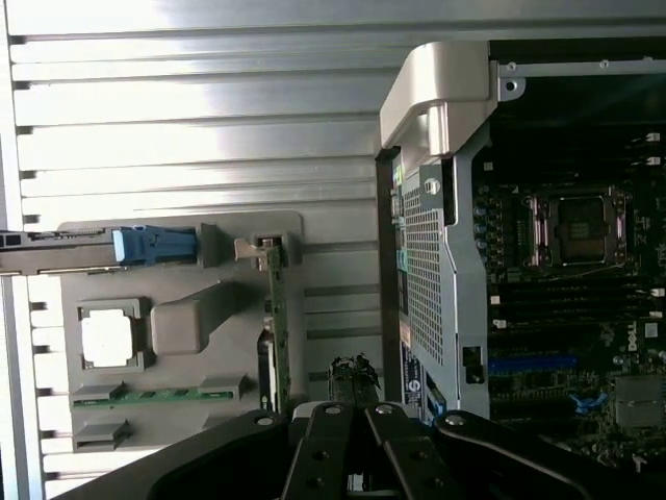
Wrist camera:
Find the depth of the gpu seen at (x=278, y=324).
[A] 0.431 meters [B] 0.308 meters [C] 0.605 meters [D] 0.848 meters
[B] 0.308 meters
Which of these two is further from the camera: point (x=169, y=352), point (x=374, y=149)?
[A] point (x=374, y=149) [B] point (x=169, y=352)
[A] point (x=374, y=149)
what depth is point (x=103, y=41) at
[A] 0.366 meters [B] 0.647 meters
[A] 0.366 meters
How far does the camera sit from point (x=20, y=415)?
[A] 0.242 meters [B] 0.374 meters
[B] 0.374 meters
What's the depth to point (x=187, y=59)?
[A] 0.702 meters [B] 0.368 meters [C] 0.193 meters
[B] 0.368 meters
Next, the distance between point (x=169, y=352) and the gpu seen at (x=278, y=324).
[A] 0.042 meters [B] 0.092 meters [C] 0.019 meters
[B] 0.092 meters
